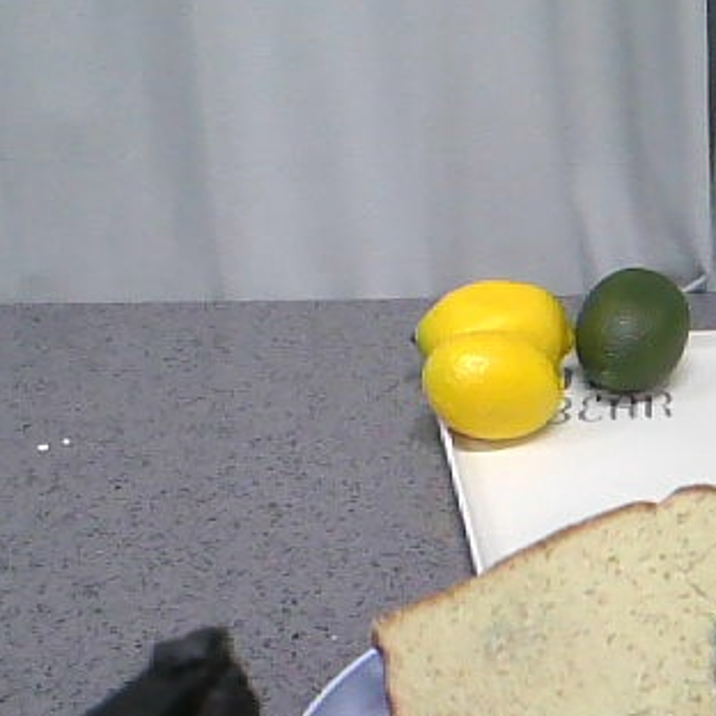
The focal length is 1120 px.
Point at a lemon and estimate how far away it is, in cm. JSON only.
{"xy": [492, 384], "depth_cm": 57.9}
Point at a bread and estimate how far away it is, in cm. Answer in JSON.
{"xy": [551, 685], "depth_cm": 35.4}
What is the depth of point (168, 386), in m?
0.657
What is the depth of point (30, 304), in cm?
73.9
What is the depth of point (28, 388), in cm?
64.6
